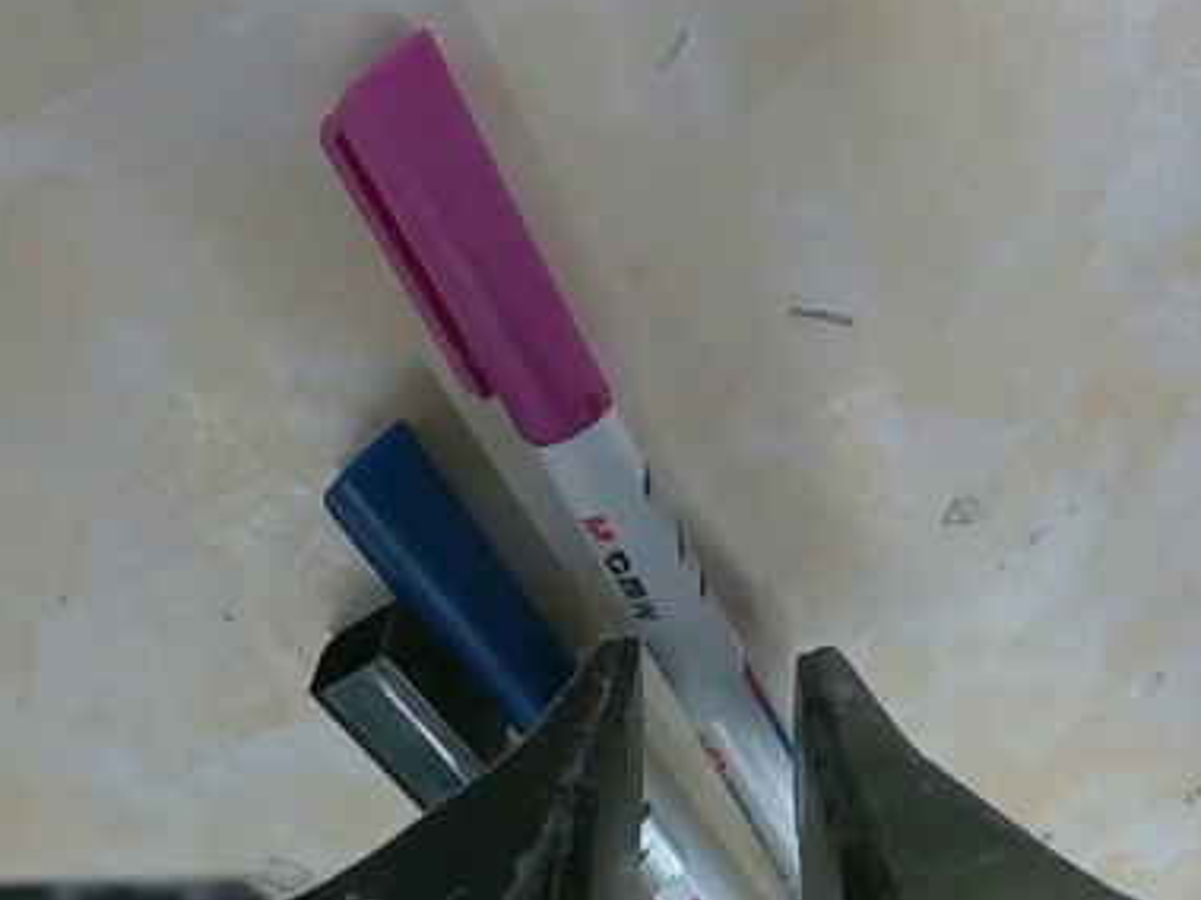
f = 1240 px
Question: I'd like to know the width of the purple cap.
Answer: 1.4 centimetres

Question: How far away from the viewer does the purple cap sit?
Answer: 11.9 centimetres

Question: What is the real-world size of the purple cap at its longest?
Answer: 4.1 centimetres

